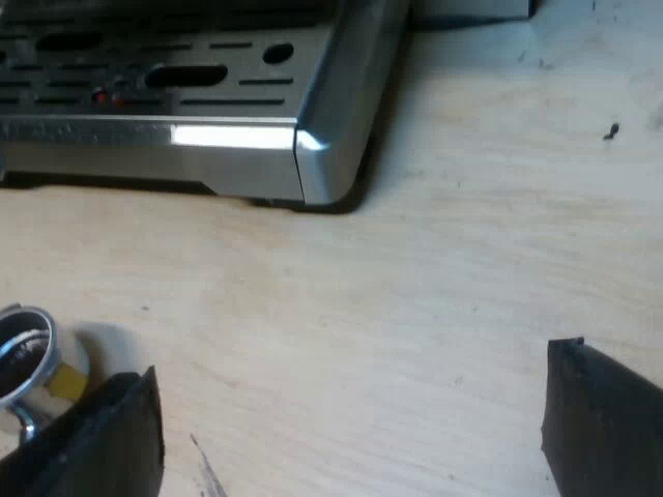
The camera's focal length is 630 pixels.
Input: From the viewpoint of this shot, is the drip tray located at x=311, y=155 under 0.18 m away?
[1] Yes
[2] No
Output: 2
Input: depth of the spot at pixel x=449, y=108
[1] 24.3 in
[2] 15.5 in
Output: 2
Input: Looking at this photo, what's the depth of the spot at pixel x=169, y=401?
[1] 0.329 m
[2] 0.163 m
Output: 1
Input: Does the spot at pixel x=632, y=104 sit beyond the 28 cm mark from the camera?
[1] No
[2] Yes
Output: 2
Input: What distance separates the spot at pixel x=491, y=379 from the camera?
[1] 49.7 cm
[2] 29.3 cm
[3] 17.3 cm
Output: 2
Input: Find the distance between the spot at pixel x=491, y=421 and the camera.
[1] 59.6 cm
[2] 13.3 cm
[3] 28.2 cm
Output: 3
